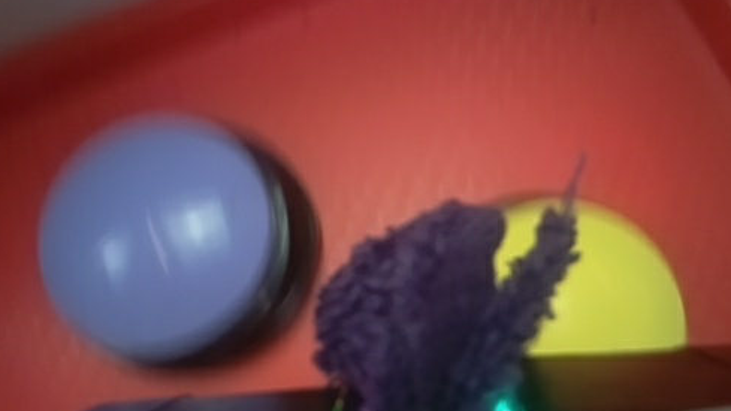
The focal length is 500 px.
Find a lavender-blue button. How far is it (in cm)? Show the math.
Pixel: (160, 236)
Endpoints: (40, 255), (290, 231)
Size in the image = √((290 − 40)² + (255 − 231)²) = 251 px
Actual size ≈ 7.7 cm
Depth = focal length × actual size ÷ size in the image = 500 × 7.7 ÷ 251 = 15.3 cm
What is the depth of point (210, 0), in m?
0.184
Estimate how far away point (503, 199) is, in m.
0.181
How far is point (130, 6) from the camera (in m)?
0.181
